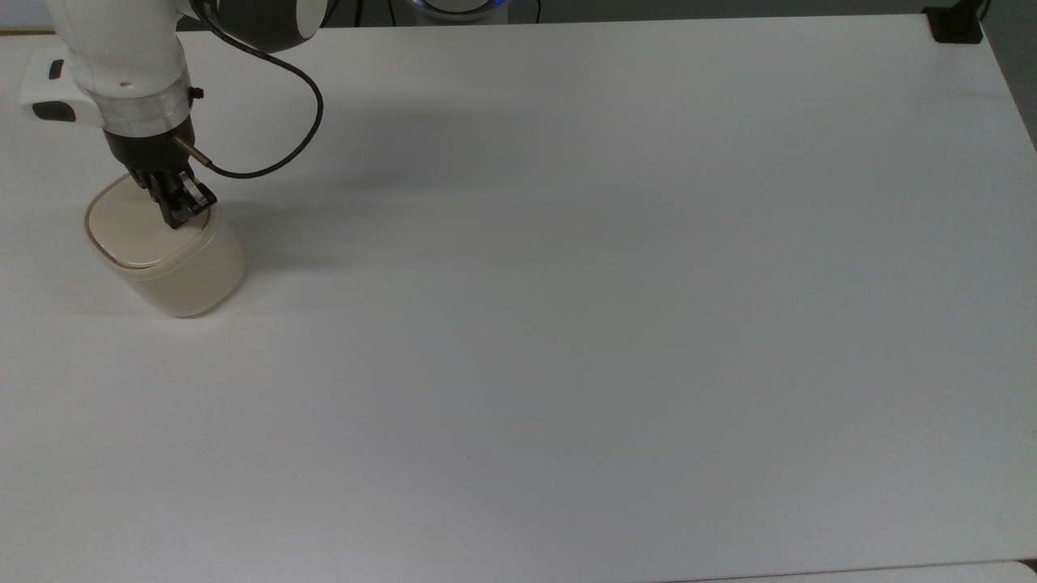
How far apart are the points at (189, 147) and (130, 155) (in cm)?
5.2
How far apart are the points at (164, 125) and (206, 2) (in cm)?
11.2
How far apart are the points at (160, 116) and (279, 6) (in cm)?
14.2
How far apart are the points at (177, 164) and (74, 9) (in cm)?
18.7
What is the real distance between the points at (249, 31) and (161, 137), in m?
0.13
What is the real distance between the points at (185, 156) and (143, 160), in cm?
3.7
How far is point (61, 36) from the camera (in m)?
0.53
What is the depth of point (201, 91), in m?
0.64
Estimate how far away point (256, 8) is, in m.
0.56
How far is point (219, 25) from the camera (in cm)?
60.0
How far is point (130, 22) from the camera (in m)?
0.52
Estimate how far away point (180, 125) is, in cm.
64.9
